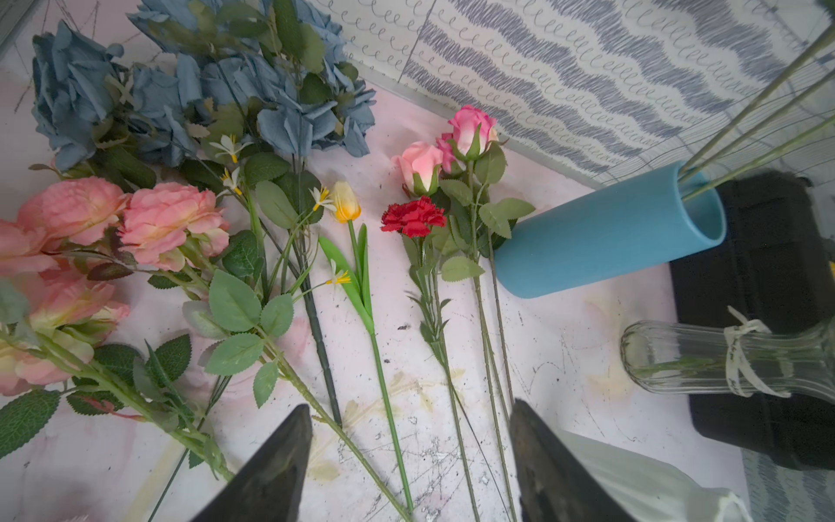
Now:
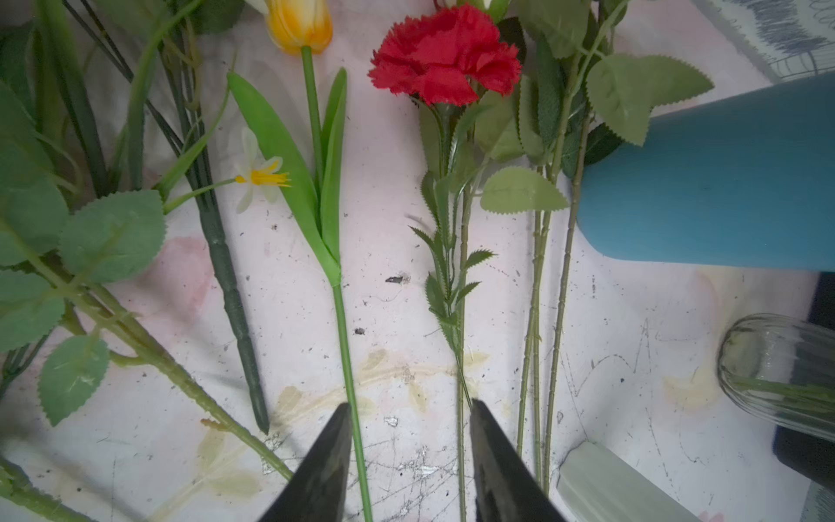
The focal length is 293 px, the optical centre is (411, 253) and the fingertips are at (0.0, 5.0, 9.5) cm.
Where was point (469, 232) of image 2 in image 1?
[439, 294]
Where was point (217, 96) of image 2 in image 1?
[313, 248]
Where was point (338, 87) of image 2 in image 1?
[362, 232]
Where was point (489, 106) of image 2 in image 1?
[437, 233]
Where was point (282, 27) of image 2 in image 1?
[341, 214]
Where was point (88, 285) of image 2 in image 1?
[270, 338]
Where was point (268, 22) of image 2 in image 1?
[335, 214]
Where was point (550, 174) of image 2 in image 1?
[473, 257]
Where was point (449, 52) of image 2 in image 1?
[415, 216]
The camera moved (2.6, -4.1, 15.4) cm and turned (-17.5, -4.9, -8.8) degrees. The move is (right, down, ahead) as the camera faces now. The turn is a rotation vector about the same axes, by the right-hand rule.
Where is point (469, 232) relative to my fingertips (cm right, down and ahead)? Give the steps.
Match in image 1: (439, 294)
Lens distortion: small, but non-square pixels can throw off triangulation
Depth by eye: about 20.8 cm
Right of the camera = (x - centre x) * depth / focal length = (469 - 411) * 20.8 / 293 = 4.1 cm
Down from the camera = (y - centre y) * depth / focal length = (232 - 253) * 20.8 / 293 = -1.5 cm
Offset = (right, down, depth) - fingertips = (4.1, -1.5, 20.8) - (0.0, 5.0, 9.5) = (4.1, -6.5, 11.3) cm
Between the fingers? no
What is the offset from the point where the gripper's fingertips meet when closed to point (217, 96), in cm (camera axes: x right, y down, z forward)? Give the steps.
Match in image 1: (313, 248)
Lens distortion: small
Corrected for the turn = (313, 248) rotated by (17.5, 4.9, 8.8) degrees = (344, 143)
Shift in x = 344 - 217 = 127 px
Pixels from centre = 344 - 411 = -67 px
Depth = (focal length * move right - pixels from centre * move ahead) / shift = (293 * 2.6 - (-67) * 15.4) / 127 = (761.8 - (-1031.8)) / 127 = 1793.6 / 127 = 14.1 cm
Right of the camera: about -9.4 cm
Down from the camera: about -7.1 cm
Offset = (right, down, depth) - fingertips = (-9.4, -7.1, 14.1) - (0.0, 5.0, 9.5) = (-9.4, -12.1, 4.6) cm
Between the fingers? no
